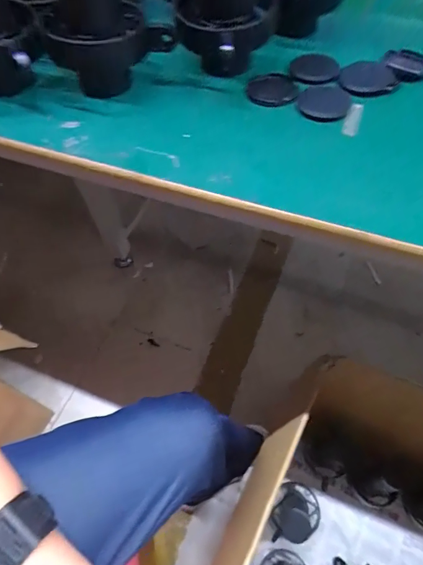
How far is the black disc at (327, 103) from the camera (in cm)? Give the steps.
Endpoints: (296, 103), (351, 103)
True size ≈ 5.1 cm
Size in pixels = 351 - 296 = 55 px
Focal length ≈ 360 px
Distance from the camera = focal length · true size / size in pixels = 360 · 5.1 / 55 = 33.4 cm
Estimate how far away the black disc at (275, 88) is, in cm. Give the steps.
Endpoints: (245, 90), (298, 90)
True size ≈ 5.2 cm
Size in pixels = 298 - 245 = 53 px
Distance from the camera = focal length · true size / size in pixels = 360 · 5.2 / 53 = 35.3 cm
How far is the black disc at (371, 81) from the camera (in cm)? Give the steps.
Endpoints: (338, 81), (398, 82)
True size ≈ 6.1 cm
Size in pixels = √((398 - 338)² + (82 - 81)²) = 60 px
Distance from the camera = focal length · true size / size in pixels = 360 · 6.1 / 60 = 36.6 cm
